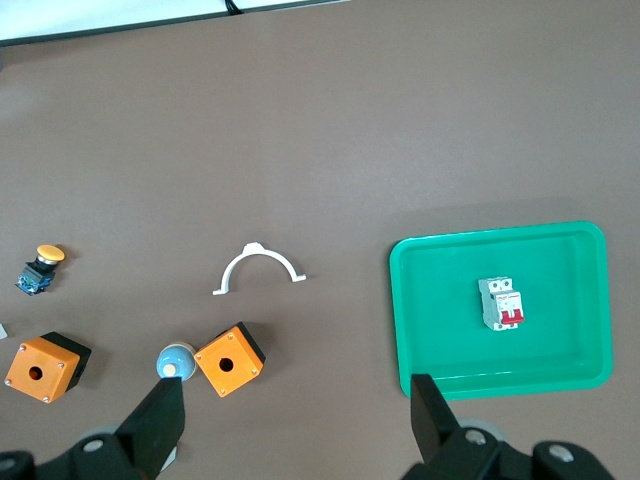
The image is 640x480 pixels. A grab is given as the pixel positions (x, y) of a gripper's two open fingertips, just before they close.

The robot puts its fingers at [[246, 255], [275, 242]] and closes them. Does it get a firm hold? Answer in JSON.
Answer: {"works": false, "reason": "finger_hits_object"}

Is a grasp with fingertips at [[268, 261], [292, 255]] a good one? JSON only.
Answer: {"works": true}

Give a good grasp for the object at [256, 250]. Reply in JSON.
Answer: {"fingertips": [[251, 237], [255, 259]]}

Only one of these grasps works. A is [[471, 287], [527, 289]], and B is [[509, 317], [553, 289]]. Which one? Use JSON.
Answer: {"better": "A", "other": "finger_hits_object"}

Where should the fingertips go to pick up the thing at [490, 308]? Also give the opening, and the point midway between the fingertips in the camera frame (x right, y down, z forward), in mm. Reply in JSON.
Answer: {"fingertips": [[474, 295], [530, 310]], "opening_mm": 88, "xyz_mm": [274, 94, 587]}

